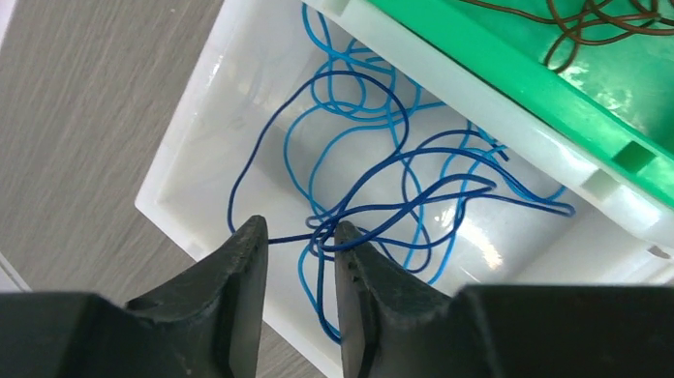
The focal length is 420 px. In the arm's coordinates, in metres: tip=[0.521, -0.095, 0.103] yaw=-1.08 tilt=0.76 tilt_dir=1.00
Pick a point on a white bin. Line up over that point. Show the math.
White bin: at (543, 239)
Spot straight below the gripper: (359, 180)
Offset right in the picture ≈ 0.085 m
Offset up in the picture ≈ -0.021 m
Picture right, in the arm's axes = (cos(yaw), sin(yaw)) = (cos(-1.08), sin(-1.08)) = (0.471, -0.882)
Picture up, in the arm's axes = (-sin(yaw), cos(yaw)) = (0.882, 0.471)
Move = offset right × picture right + offset up × picture up = 0.085 × (0.471, -0.882) + (-0.021) × (0.882, 0.471) = (0.022, -0.085) m
Target = tip + move = (0.521, -0.095) + (0.022, -0.085) = (0.543, -0.180) m
Distance to move = √(0.022² + (-0.085)²) = 0.088 m
Lined up before moving (within 0.02 m)? 0.088 ≥ 0.02, so no
